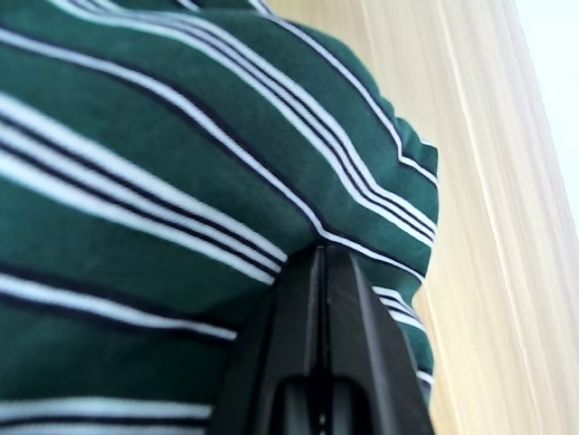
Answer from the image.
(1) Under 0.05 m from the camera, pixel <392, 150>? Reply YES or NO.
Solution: NO
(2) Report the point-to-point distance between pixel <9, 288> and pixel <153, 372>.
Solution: 0.033 m
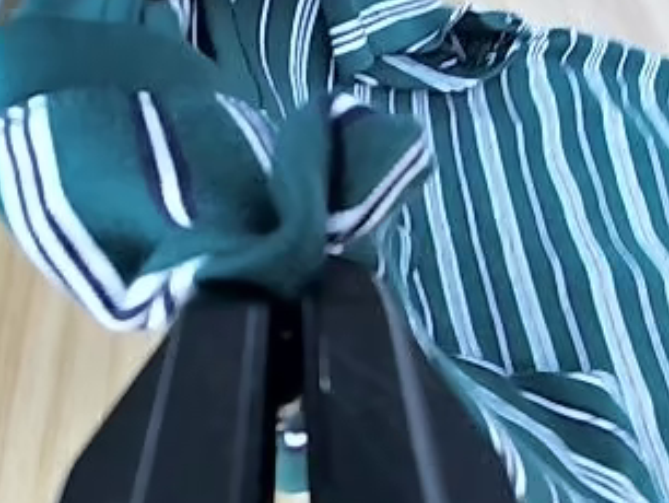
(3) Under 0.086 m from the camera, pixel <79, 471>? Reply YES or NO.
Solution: YES
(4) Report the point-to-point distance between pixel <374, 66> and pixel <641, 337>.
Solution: 0.166 m
